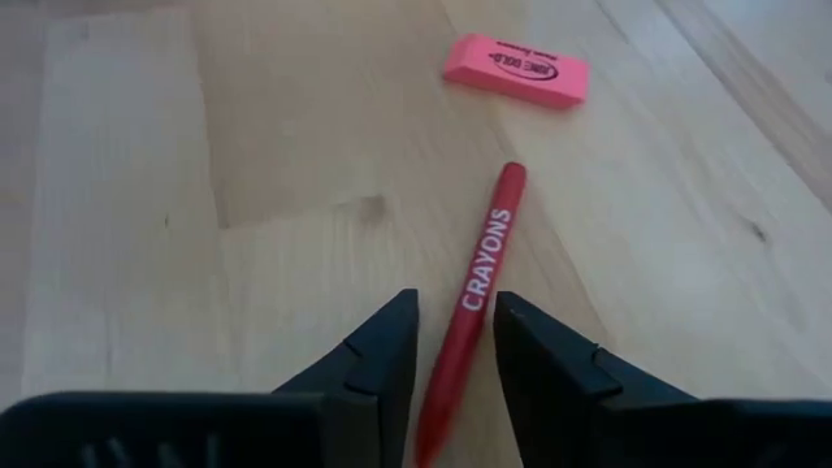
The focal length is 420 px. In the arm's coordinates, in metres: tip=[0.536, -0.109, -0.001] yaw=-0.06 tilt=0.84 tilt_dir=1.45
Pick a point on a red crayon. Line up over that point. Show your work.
Red crayon: at (469, 306)
Where the gripper would land: (458, 311)
Error right in the image ≈ 0.001 m
Error up in the image ≈ 0.000 m
Image right, in the arm's axes = (cos(yaw), sin(yaw)) = (cos(-0.06), sin(-0.06)) = (0.998, -0.060)
Image up, in the arm's axes = (-sin(yaw), cos(yaw)) = (0.060, 0.998)
Move = error right · image right + error up · image up = 0.001 · (0.998, -0.060) + 0.000 · (0.060, 0.998) = (0.001, 0.000) m
Target = tip + move = (0.536, -0.109) + (0.001, 0.000) = (0.537, -0.109) m
Distance to move = √(0.001² + 0.000²) = 0.001 m
Lined up before moving (within 0.02 m)? 0.001 < 0.02, so yes
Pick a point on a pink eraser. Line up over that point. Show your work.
Pink eraser: at (515, 70)
Where the gripper would land: (458, 311)
Error right in the image ≈ 0.021 m
Error up in the image ≈ 0.082 m
Image right, in the arm's axes = (cos(yaw), sin(yaw)) = (cos(-0.06), sin(-0.06)) = (0.998, -0.060)
Image up, in the arm's axes = (-sin(yaw), cos(yaw)) = (0.060, 0.998)
Move = error right · image right + error up · image up = 0.021 · (0.998, -0.060) + 0.082 · (0.060, 0.998) = (0.026, 0.081) m
Target = tip + move = (0.536, -0.109) + (0.026, 0.081) = (0.562, -0.028) m
Distance to move = √(0.026² + 0.081²) = 0.085 m
Lined up before moving (within 0.02 m)? 0.085 ≥ 0.02, so no
